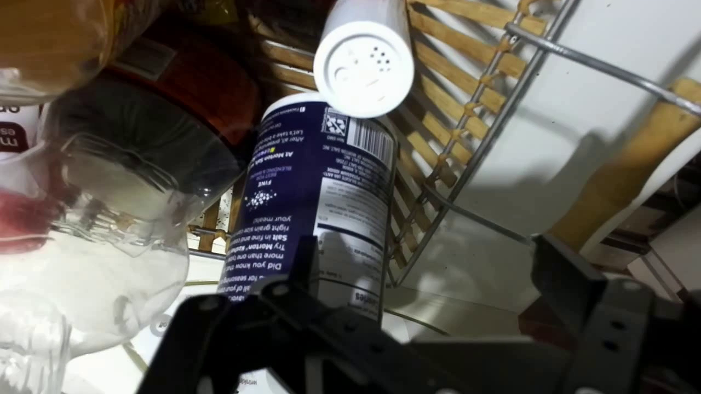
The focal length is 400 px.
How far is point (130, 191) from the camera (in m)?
0.16
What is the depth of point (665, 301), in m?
0.12
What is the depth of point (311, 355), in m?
0.10
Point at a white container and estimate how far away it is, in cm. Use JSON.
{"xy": [363, 59], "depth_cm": 16.1}
